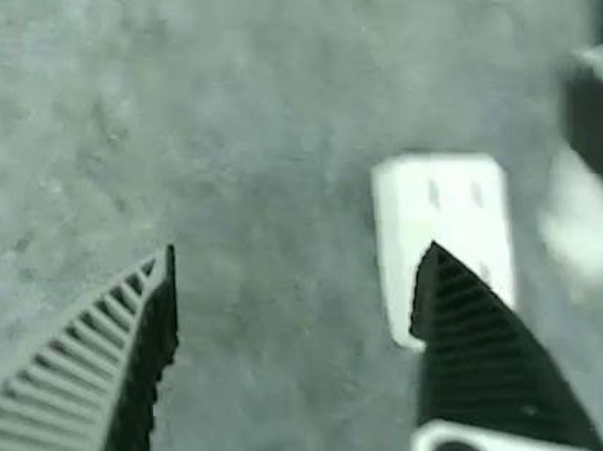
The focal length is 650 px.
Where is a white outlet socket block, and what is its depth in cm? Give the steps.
Pixel: (446, 200)
Opposite edges: (379, 255), (510, 242)
Size in the image = √((510 − 379)² + (255 − 242)²) = 132 px
Actual size ≈ 3.4 cm
Depth = focal length × actual size ÷ size in the image = 650 × 3.4 ÷ 132 = 16.7 cm
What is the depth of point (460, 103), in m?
0.205
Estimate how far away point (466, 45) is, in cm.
21.2
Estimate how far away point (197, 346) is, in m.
0.171
